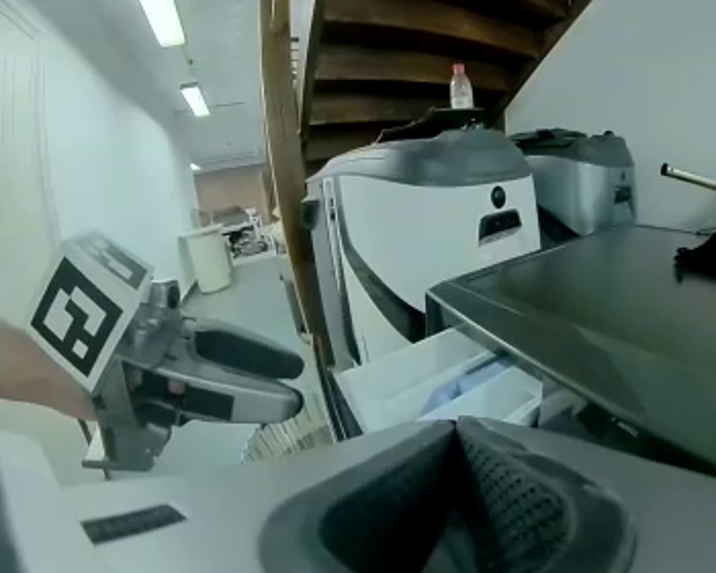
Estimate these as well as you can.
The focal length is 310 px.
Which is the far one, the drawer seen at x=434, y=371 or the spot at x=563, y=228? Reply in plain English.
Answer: the spot at x=563, y=228
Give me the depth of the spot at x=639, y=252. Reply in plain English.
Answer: 326 mm from the camera.
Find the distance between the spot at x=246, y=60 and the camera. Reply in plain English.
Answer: I'd estimate 2904 mm.
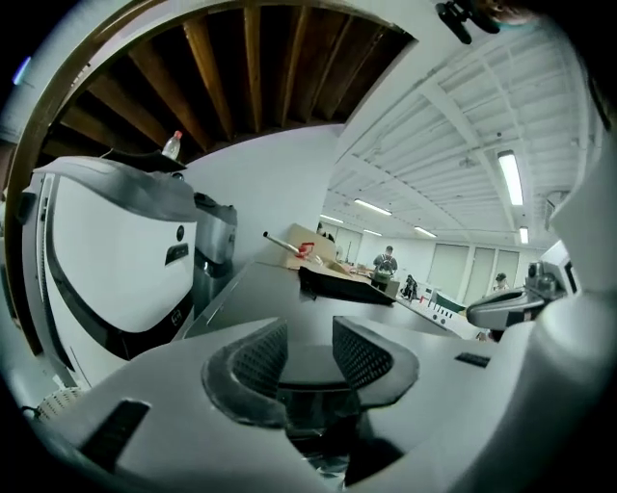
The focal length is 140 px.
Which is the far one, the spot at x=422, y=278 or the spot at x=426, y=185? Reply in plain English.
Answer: the spot at x=422, y=278
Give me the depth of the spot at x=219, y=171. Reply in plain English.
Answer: 1210 mm from the camera.
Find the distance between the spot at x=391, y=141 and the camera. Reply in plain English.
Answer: I'd estimate 1566 mm.
